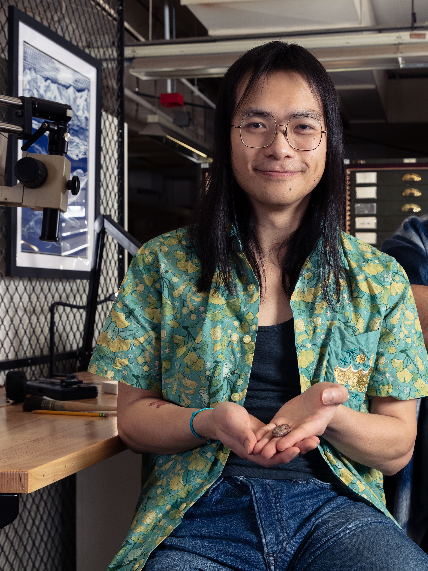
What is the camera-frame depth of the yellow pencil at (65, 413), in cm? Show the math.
Opposite edges: (32, 412), (109, 414)
Real size parallel to the image plane ≈ 18.2 cm
Size in the image = √((109 - 32)² + (414 - 412)²) = 77 px
Focal length ≈ 610 px
Distance = focal length · real size / size in the image = 610 · 18.2 / 77 = 144.2 cm
